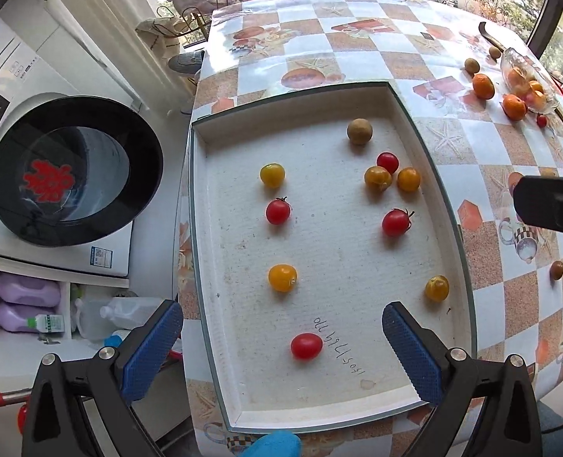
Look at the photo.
(1) What depth does the camera see pixel (348, 213) at? I need it in m.
Solution: 0.200
(2) How far from pixel (348, 213) is pixel (450, 261)? I need it in m.
Solution: 0.100
(3) Not the pixel distance, the real one: how far is pixel (442, 75) from pixel (170, 101)? I need it in m.
Solution: 1.119
(4) depth of pixel (170, 101)
I need it in m.
Solution: 0.950
(5) distance camera pixel (156, 327)
I need it in m.
Solution: 0.079
(6) Can you measure pixel (285, 85) to pixel (231, 285)? I need it in m.
Solution: 0.234
